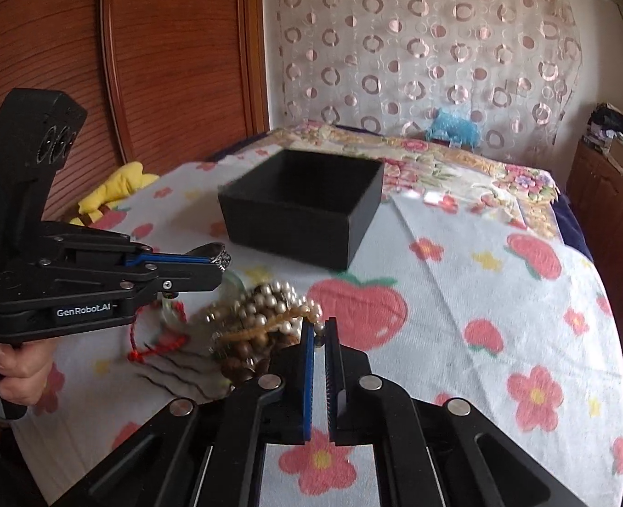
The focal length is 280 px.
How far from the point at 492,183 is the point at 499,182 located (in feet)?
0.164

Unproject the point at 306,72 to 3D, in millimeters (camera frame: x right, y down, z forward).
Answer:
(-50, -1408, 1891)

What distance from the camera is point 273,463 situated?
0.416 ft

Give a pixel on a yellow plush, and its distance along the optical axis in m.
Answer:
[114, 190], 0.555 m

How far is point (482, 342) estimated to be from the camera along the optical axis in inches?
6.96

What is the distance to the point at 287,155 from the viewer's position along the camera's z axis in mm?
330

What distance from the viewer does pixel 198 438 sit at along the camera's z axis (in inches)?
2.35

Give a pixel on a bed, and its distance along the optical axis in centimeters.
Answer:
(482, 278), 22.7 centimeters

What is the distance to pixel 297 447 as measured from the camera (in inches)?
5.28

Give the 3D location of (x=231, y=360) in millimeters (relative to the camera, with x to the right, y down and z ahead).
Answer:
(-46, 61, 150)

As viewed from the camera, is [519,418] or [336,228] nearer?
[519,418]

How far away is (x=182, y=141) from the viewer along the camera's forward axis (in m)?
0.982

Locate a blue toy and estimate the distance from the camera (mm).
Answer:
(454, 128), 1643 mm

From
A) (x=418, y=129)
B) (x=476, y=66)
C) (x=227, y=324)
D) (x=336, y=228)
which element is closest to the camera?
(x=227, y=324)

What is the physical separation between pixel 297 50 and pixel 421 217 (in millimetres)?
2151

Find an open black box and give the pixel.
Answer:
(303, 204)

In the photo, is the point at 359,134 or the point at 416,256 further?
the point at 359,134

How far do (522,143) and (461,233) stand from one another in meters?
1.892

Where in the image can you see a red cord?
(135, 355)

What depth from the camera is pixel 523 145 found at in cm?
144.7

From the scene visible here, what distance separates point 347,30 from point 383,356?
7.118 feet

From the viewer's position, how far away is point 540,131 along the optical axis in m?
1.328
